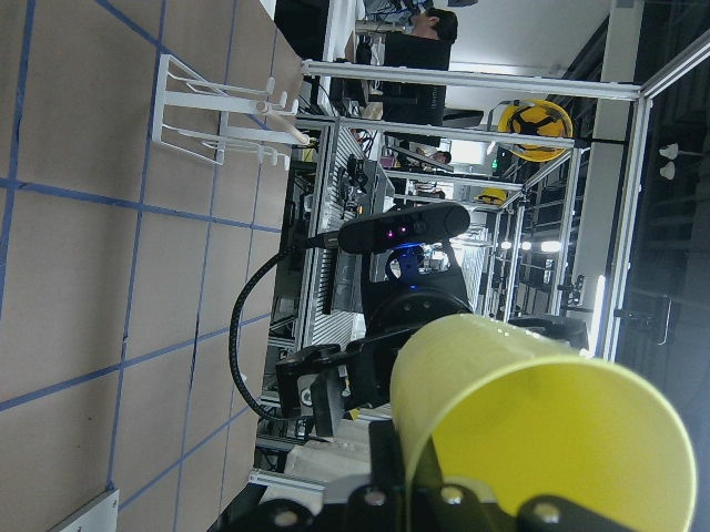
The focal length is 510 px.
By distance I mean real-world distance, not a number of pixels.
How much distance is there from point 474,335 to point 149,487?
93.0 centimetres

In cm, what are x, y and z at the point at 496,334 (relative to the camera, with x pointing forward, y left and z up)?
(15.1, -4.0, -1.9)

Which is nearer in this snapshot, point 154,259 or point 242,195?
point 154,259

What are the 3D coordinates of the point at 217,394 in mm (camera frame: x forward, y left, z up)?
(1165, 317, -285)

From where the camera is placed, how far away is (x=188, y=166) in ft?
2.924

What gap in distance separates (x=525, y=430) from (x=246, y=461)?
4.604 feet

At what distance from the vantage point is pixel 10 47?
19.91 inches

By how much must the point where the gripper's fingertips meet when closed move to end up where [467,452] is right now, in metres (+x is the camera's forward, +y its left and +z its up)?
(0.033, -0.029, -0.012)

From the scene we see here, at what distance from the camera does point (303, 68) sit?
1410mm

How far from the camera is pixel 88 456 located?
722 millimetres

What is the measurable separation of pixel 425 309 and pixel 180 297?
28.38 inches

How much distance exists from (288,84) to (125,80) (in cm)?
72.6

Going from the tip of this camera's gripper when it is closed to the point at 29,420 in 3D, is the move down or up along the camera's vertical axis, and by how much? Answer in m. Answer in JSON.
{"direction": "down", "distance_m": 0.122}

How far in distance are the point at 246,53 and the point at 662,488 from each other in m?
1.105

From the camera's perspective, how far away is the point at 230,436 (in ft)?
4.215

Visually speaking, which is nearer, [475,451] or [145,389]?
[475,451]

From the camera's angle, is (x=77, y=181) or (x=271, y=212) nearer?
(x=77, y=181)

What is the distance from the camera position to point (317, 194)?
6.635 feet

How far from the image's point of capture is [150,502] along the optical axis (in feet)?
3.015

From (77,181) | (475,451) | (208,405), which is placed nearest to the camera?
(475,451)

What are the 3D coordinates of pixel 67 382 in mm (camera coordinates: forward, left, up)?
(658, 373, -147)

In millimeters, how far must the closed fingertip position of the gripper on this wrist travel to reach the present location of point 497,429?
54

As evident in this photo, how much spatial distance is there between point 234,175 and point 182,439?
54.6cm

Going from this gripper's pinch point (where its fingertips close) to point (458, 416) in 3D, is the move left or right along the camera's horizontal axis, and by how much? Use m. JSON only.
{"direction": "right", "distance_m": 0.026}

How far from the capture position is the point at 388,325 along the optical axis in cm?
30.4

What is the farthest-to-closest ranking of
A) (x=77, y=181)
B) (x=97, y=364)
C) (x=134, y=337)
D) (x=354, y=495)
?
(x=134, y=337) → (x=97, y=364) → (x=77, y=181) → (x=354, y=495)

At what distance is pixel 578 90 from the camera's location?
1.279 meters
